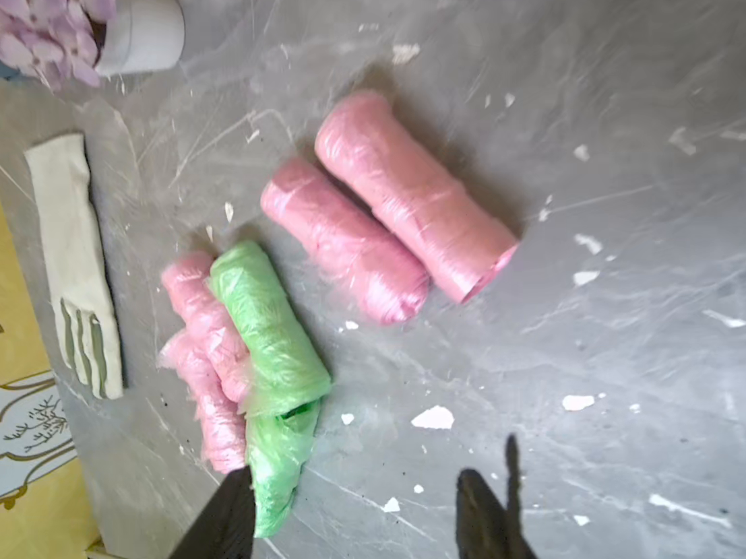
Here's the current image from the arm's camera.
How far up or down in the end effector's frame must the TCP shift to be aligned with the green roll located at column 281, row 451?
down: 0.141 meters
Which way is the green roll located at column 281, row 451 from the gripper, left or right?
left
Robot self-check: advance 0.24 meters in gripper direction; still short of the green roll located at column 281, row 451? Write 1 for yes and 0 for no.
0
